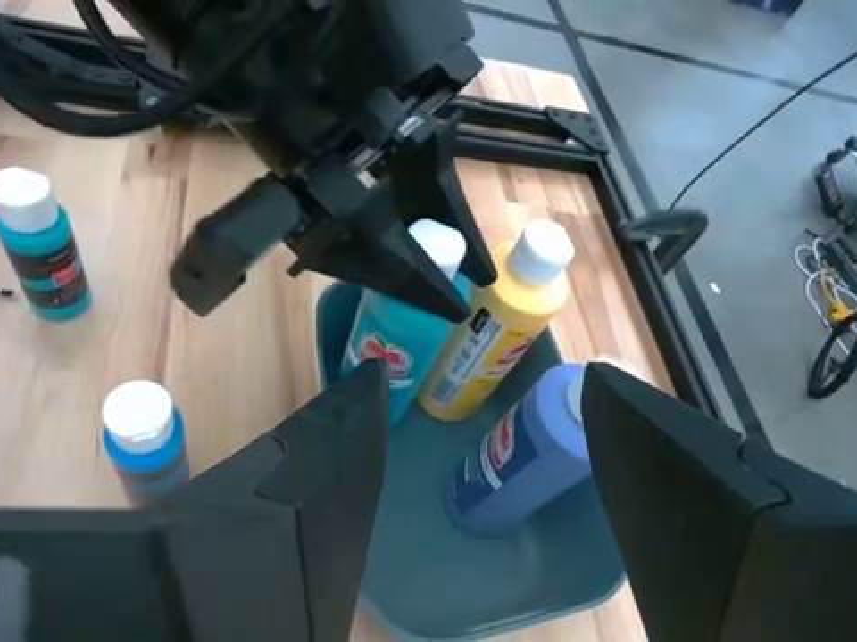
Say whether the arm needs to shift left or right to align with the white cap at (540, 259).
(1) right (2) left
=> (1) right
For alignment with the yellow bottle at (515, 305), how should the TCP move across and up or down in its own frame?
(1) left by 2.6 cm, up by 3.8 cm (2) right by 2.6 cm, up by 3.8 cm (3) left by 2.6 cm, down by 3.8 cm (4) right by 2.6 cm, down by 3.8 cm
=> (4) right by 2.6 cm, down by 3.8 cm
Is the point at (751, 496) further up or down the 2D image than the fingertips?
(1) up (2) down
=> (2) down
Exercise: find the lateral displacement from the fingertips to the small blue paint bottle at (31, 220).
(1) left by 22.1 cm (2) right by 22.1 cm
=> (1) left by 22.1 cm
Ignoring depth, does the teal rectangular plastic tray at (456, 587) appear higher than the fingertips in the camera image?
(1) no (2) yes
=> (1) no
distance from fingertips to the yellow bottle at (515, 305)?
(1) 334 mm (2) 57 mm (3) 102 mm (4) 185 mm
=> (4) 185 mm
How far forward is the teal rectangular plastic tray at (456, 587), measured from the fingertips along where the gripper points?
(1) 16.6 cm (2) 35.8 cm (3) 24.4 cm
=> (1) 16.6 cm
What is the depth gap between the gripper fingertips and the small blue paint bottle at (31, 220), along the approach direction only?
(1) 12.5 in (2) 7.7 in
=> (2) 7.7 in
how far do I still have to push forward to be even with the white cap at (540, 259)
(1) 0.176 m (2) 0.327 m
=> (1) 0.176 m
